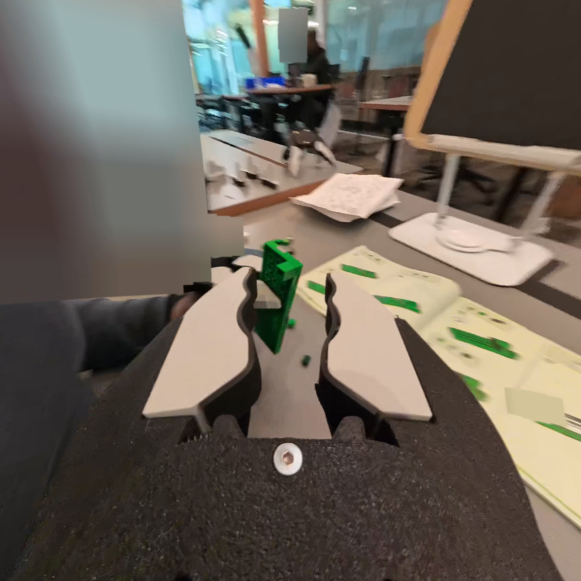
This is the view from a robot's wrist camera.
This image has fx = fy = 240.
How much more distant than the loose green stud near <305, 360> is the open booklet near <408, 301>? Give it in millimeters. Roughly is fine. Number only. 46
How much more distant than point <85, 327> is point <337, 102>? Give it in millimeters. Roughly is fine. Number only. 4683
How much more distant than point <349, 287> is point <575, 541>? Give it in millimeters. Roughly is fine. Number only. 60
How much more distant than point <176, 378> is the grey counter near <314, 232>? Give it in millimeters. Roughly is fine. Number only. 462
